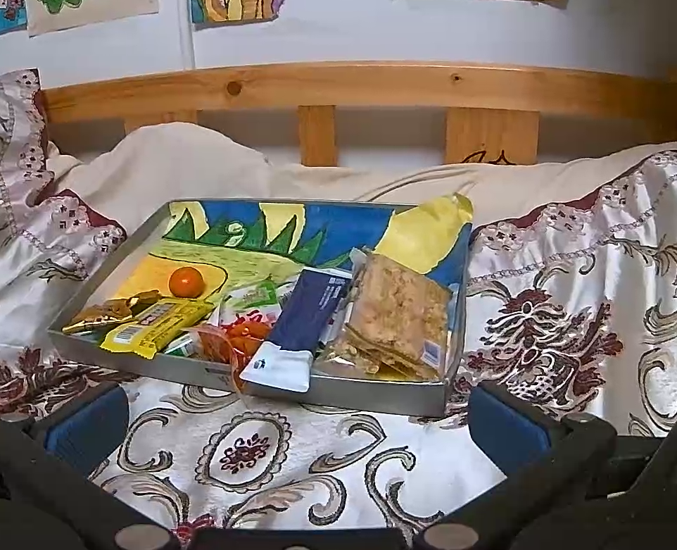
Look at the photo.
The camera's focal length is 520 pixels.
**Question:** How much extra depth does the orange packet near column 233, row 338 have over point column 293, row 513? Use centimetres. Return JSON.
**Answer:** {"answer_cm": 10.4}

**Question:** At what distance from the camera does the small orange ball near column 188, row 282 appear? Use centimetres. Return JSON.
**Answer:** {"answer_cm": 50.1}

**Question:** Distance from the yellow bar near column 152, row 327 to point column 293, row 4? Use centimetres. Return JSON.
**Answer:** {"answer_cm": 48.0}

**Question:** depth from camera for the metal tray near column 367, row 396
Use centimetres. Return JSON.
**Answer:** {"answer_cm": 36.1}

